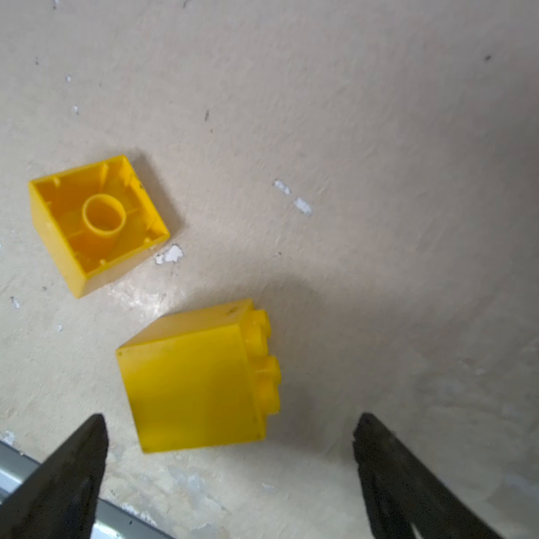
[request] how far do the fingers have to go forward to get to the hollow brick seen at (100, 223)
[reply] 1.3in.
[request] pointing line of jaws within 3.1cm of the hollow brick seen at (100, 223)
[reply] No.
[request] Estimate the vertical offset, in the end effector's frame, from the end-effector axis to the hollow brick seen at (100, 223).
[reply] Up by 2.1in.
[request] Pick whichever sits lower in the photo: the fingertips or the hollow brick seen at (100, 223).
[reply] The fingertips.
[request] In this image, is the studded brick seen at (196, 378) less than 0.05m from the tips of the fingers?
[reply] Yes.
